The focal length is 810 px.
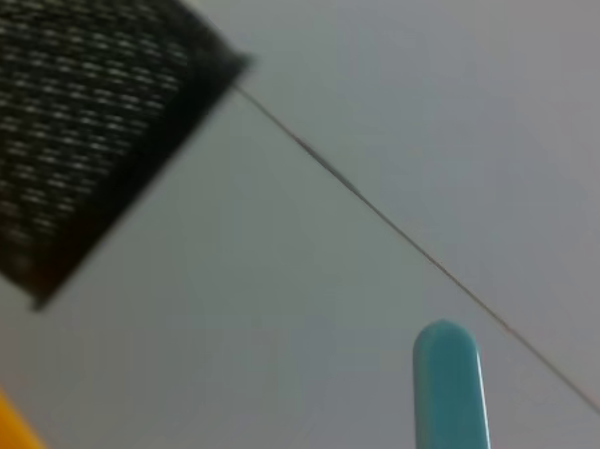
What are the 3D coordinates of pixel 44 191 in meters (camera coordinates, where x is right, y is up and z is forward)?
(-0.055, 0.007, 0.173)

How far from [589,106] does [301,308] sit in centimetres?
37.7

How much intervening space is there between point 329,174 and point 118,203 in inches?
13.75

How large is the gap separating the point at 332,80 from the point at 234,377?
0.23 m

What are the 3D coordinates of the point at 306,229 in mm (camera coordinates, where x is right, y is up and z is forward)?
(4, -3, 478)

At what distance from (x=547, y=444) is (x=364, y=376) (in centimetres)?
13.5

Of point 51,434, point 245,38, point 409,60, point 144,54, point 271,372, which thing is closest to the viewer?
point 144,54

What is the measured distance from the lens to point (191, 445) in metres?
0.38

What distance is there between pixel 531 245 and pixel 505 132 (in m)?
0.09

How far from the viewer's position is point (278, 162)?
0.49 m

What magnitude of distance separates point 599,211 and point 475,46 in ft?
0.53

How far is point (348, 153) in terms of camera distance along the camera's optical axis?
20.63 inches

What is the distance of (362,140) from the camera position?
0.54 m

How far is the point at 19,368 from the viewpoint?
353 mm

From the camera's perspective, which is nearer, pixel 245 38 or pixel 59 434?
pixel 59 434

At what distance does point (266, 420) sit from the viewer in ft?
1.35

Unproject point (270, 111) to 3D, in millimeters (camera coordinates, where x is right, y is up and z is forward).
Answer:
(-18, 70, 503)

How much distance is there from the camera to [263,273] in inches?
17.63

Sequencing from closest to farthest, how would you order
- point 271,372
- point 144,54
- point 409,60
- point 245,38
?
point 144,54
point 271,372
point 245,38
point 409,60

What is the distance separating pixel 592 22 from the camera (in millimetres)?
766

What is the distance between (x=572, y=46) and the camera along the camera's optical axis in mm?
728

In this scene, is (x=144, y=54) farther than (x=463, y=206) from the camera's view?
No
